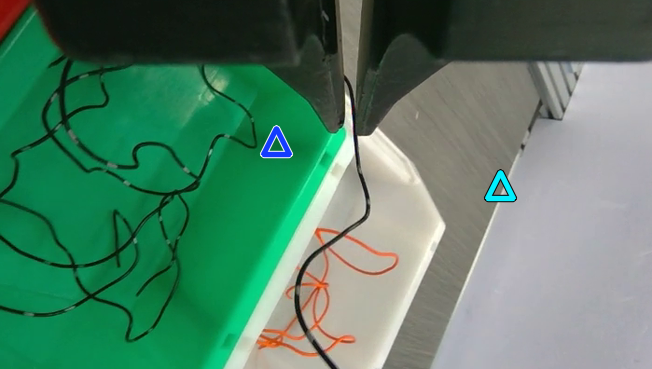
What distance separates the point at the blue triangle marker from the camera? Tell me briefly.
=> Maybe 20.8 centimetres.
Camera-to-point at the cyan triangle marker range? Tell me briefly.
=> Its depth is about 50.0 centimetres.
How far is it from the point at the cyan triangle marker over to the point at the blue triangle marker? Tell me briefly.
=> Just about 38.2 centimetres.
